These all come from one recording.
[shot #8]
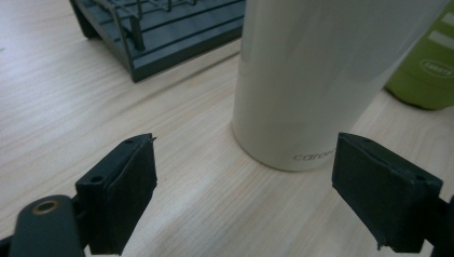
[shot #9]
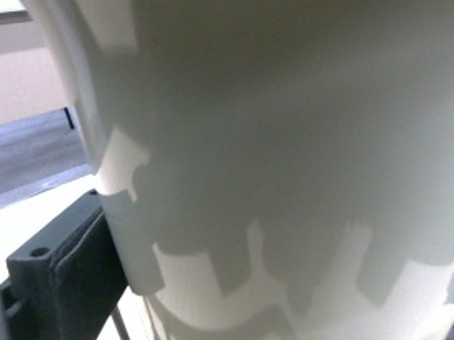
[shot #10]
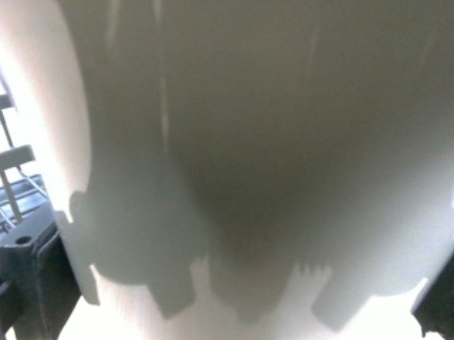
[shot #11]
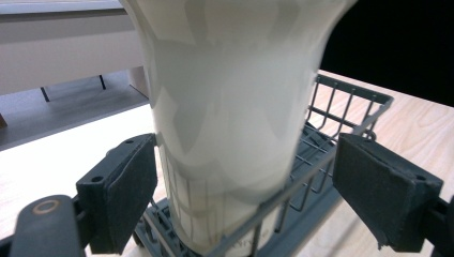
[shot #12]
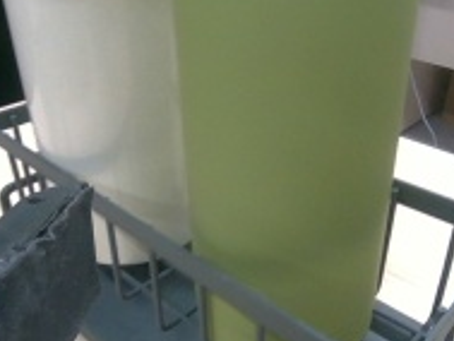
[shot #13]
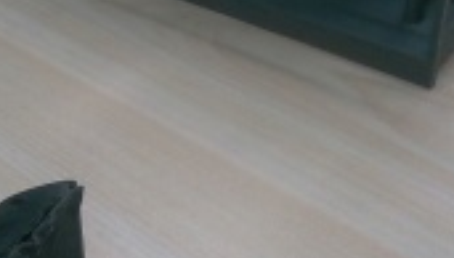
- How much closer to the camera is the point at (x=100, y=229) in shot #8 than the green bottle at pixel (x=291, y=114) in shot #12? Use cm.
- 7.0 cm.
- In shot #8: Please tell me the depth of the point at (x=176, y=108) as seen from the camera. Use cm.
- 18.4 cm.
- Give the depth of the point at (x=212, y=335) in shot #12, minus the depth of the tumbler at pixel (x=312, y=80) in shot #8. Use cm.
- 9.5 cm.
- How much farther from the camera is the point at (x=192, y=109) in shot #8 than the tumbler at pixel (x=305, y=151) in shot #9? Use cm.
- 13.8 cm.
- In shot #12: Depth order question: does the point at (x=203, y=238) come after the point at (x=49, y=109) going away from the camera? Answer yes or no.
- No.
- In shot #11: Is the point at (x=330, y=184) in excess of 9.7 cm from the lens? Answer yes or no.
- Yes.
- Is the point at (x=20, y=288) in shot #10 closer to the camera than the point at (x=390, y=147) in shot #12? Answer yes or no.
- Yes.
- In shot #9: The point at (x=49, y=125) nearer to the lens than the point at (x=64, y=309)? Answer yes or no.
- No.
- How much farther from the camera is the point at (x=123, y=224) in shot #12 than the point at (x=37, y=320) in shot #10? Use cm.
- 13.1 cm.
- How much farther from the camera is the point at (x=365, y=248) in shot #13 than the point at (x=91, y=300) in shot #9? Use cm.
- 10.1 cm.
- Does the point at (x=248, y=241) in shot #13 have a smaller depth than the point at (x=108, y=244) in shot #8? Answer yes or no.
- No.
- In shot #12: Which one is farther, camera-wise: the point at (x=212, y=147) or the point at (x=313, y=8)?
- The point at (x=212, y=147).
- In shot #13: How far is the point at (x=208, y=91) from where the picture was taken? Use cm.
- 25.0 cm.
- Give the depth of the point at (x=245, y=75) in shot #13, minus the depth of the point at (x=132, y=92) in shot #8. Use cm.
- 6.5 cm.
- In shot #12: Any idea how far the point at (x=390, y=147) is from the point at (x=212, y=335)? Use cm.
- 9.8 cm.
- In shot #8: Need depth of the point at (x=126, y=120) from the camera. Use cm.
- 17.2 cm.
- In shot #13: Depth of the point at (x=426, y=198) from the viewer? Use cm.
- 18.7 cm.
